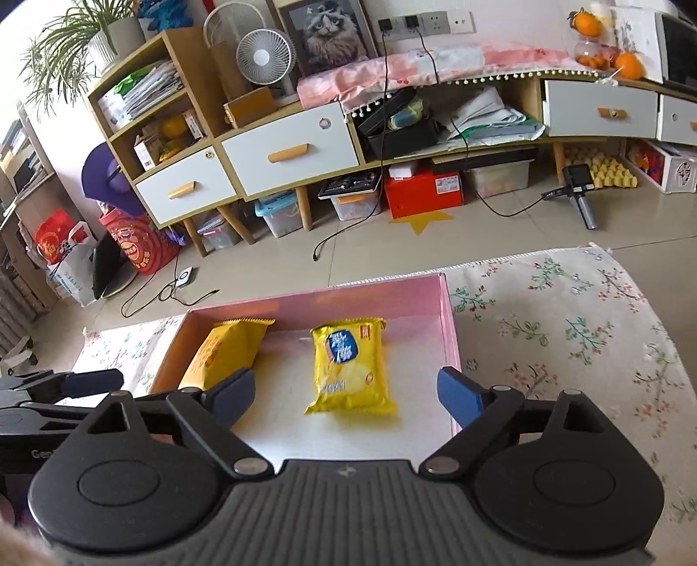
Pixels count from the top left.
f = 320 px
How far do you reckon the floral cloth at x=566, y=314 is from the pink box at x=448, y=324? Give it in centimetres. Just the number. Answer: 11.7
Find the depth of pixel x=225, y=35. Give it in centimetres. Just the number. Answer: 73.3
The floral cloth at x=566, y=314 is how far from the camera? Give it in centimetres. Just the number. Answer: 23.1
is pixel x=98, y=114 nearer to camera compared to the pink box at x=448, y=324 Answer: no
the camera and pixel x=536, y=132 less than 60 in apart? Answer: yes
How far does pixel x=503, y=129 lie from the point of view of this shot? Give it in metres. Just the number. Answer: 0.723
